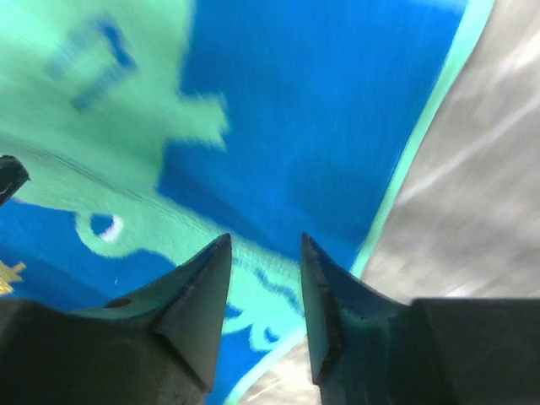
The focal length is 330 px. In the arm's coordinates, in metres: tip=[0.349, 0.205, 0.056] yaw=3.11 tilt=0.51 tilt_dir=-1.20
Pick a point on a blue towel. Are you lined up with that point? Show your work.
Blue towel: at (170, 126)
Spot straight below the gripper: (285, 202)
Offset right in the picture ≈ -0.066 m
Offset up in the picture ≈ 0.041 m
Picture right, in the arm's axes = (cos(yaw), sin(yaw)) = (cos(3.11), sin(3.11)) = (-1.000, 0.032)
Picture up, in the arm's axes = (-sin(yaw), cos(yaw)) = (-0.032, -1.000)
Move = offset right × picture right + offset up × picture up = -0.066 × (-1.000, 0.032) + 0.041 × (-0.032, -1.000) = (0.065, -0.043) m
Goal = tip + move = (0.349, 0.205) + (0.065, -0.043) = (0.414, 0.162) m
Length of the move = √(0.065² + (-0.043)²) = 0.078 m
Lined up (within 0.02 m)? 0.078 ≥ 0.02, so no
